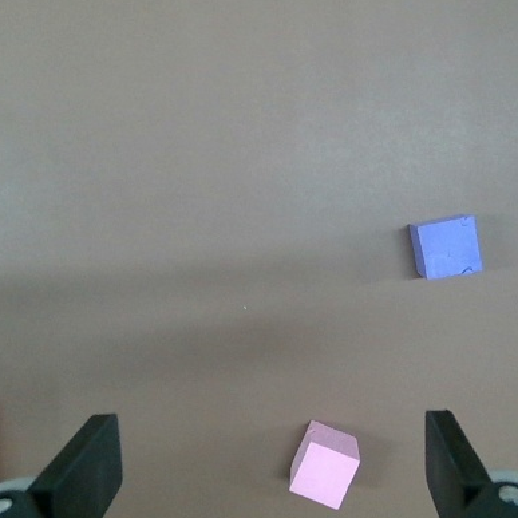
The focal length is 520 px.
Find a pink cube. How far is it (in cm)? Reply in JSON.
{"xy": [324, 465], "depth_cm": 56.3}
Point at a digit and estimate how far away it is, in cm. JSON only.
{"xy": [52, 486], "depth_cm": 11.3}
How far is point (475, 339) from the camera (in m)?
0.61
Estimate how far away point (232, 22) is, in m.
0.60
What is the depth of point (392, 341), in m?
0.61
